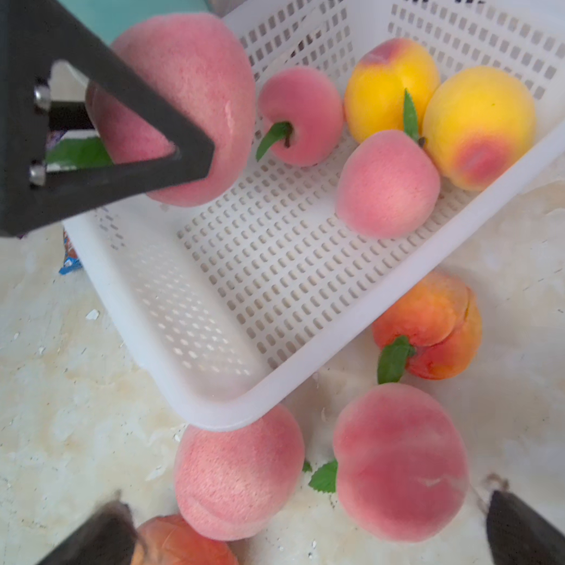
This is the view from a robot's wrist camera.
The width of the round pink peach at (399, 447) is 7 centimetres.
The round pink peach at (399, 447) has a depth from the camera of 20 centimetres.
